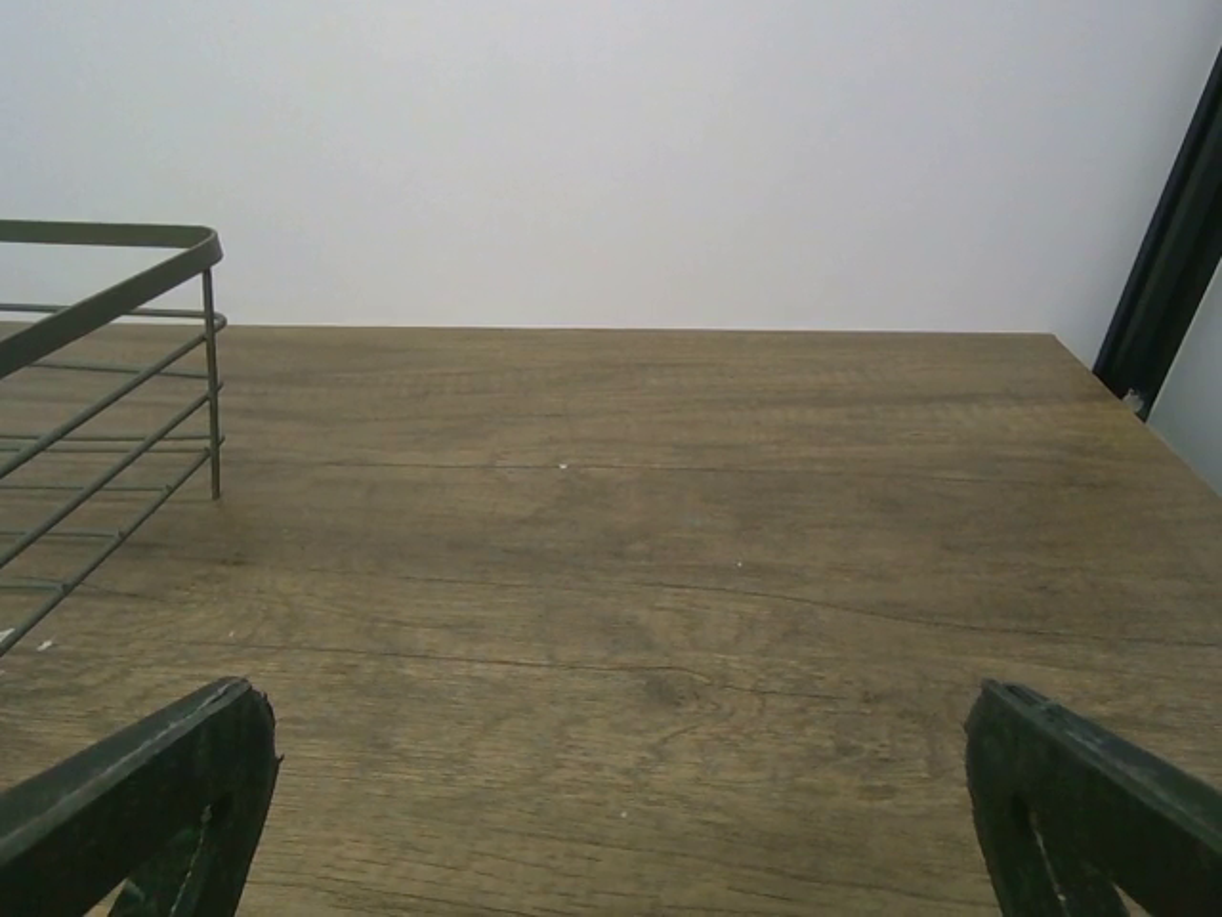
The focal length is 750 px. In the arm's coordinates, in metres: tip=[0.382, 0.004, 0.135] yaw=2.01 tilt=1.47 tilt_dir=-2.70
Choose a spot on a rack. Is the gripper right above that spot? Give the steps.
Rack: pixel (44, 333)
Where the gripper would land: below the image
Gap right in the image ≈ -0.170 m
Gap up in the image ≈ 0.141 m
Image right, in the arm's axes = (cos(yaw), sin(yaw)) = (cos(2.01), sin(2.01)) = (-0.425, 0.905)
Image up, in the arm's axes = (-sin(yaw), cos(yaw)) = (-0.905, -0.425)
Move = gap right × image right + gap up × image up = -0.170 × (-0.425, 0.905) + 0.141 × (-0.905, -0.425) = (-0.055, -0.214) m
Goal = tip + move = (0.382, 0.004) + (-0.055, -0.214) = (0.327, -0.210) m
Length of the move = √((-0.055)² + (-0.214)²) = 0.221 m
Lined up (within 0.02 m)? 0.221 ≥ 0.02, so no
